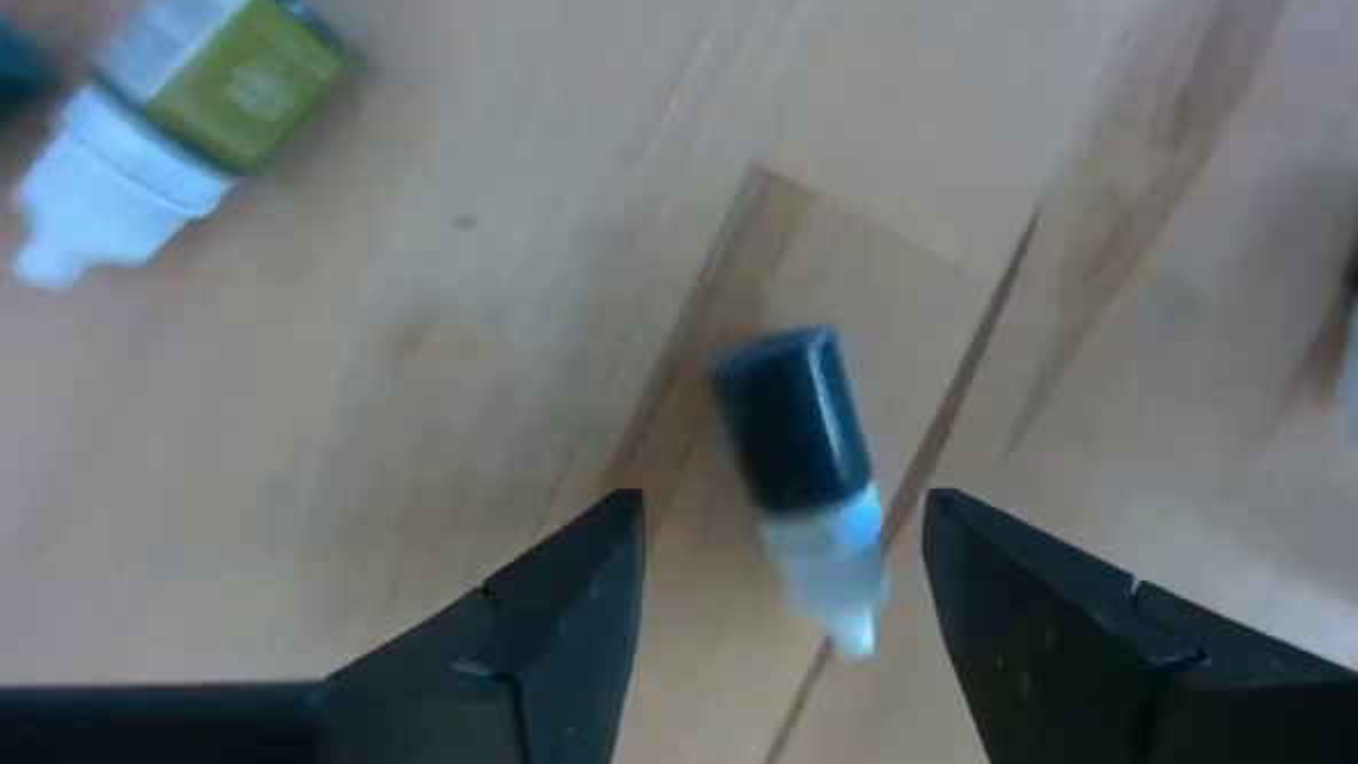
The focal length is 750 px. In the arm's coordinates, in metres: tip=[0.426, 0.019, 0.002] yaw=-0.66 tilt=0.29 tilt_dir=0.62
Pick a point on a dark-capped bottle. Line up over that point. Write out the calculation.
Dark-capped bottle: pixel (804, 480)
Where the gripper would land: (804, 532)
Error right in the picture ≈ -0.002 m
Error up in the picture ≈ 0.009 m
Picture right, in the arm's axes = (cos(yaw), sin(yaw)) = (cos(-0.66), sin(-0.66)) = (0.790, -0.613)
Picture up, in the arm's axes = (-sin(yaw), cos(yaw)) = (0.613, 0.790)
Move = error right * picture right + error up * picture up = -0.002 * (0.790, -0.613) + 0.009 * (0.613, 0.790) = (0.004, 0.008) m
Target = tip + move = (0.426, 0.019) + (0.004, 0.008) = (0.430, 0.027) m
Length of the move = sqrt(0.004^2 + 0.008^2) = 0.009 m
Lined up before moving (within 0.02 m)? 0.009 < 0.02, so yes
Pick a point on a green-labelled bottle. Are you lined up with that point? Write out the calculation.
Green-labelled bottle: pixel (182, 92)
Where the gripper would land: (804, 532)
Error right in the picture ≈ -0.076 m
Error up in the picture ≈ 0.056 m
Picture right, in the arm's axes = (cos(yaw), sin(yaw)) = (cos(-0.66), sin(-0.66)) = (0.790, -0.613)
Picture up, in the arm's axes = (-sin(yaw), cos(yaw)) = (0.613, 0.790)
Move = error right * picture right + error up * picture up = -0.076 * (0.790, -0.613) + 0.056 * (0.613, 0.790) = (-0.026, 0.091) m
Target = tip + move = (0.426, 0.019) + (-0.026, 0.091) = (0.400, 0.110) m
Length of the move = sqrt((-0.026)^2 + 0.091^2) = 0.095 m
Lined up (within 0.02 m)? 0.095 >= 0.02, so no
